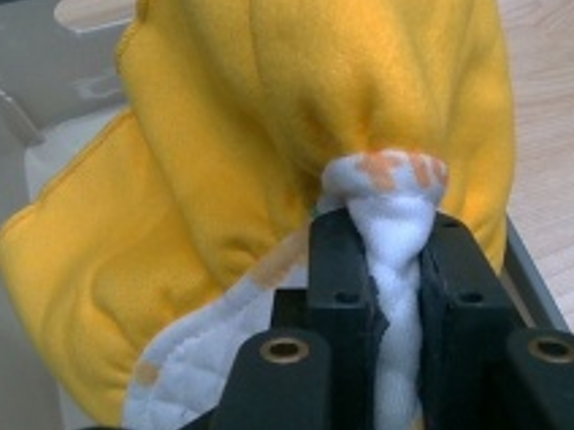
Which has the larger distance to the camera, the surface at 9,63 or the surface at 120,198? The surface at 9,63.
Compute the depth of the surface at 131,369 in camera coordinates. Give it in centimetres. About 15.5cm.
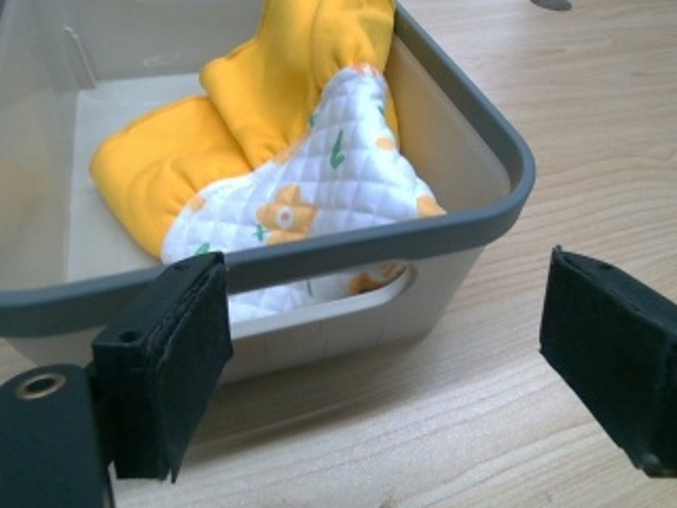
Which has the larger distance to the camera, the surface at 671,174 or the cloth at 314,191? The surface at 671,174.
Compute the depth of the surface at 593,41 in camera coordinates. Give it in centimetres. About 45.0cm.
